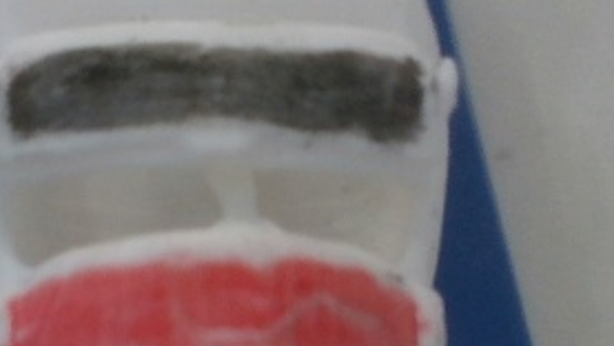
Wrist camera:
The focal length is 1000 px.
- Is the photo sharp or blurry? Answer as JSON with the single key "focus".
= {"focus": "blurry"}
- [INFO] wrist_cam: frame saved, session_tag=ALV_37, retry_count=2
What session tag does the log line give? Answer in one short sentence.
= The session tag is ALV_37.
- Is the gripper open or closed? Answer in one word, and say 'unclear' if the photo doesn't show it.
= Unclear
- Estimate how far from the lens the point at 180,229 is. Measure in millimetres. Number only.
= 99
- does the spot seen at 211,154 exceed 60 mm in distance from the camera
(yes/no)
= yes
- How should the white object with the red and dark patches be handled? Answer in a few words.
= Gently, without scraping its coloured patches.
